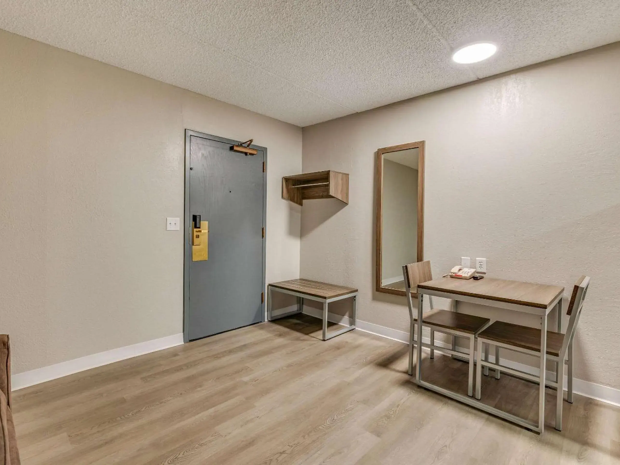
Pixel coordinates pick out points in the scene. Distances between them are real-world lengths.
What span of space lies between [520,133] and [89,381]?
3.75 meters

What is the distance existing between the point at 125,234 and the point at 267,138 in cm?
190

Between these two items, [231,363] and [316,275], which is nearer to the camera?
[231,363]

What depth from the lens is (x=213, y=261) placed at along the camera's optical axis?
3.27m

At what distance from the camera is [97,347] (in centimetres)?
252

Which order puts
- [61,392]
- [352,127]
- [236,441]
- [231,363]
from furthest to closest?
1. [352,127]
2. [231,363]
3. [61,392]
4. [236,441]

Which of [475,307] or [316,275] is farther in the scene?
[316,275]

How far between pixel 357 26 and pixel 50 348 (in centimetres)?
307

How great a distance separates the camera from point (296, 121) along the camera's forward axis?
3.95m

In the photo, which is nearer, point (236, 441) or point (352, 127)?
point (236, 441)

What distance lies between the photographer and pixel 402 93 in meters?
3.05

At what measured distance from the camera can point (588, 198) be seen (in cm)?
232

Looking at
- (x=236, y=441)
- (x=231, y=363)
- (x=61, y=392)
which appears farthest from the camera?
(x=231, y=363)

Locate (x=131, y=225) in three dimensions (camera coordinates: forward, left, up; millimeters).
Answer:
(2684, 1523, 63)

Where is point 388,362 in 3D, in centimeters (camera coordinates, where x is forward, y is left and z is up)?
(276, -66, -110)

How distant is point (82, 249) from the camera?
2.42m

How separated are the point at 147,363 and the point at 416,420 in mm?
2088

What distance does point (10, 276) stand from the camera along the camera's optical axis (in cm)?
212

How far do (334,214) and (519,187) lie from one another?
1845mm

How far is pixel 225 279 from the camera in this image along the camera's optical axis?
3.38 metres

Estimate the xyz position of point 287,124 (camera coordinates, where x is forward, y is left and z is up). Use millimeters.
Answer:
(4023, 290, 1353)

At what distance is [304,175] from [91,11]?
2315 mm

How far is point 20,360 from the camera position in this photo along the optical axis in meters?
2.16
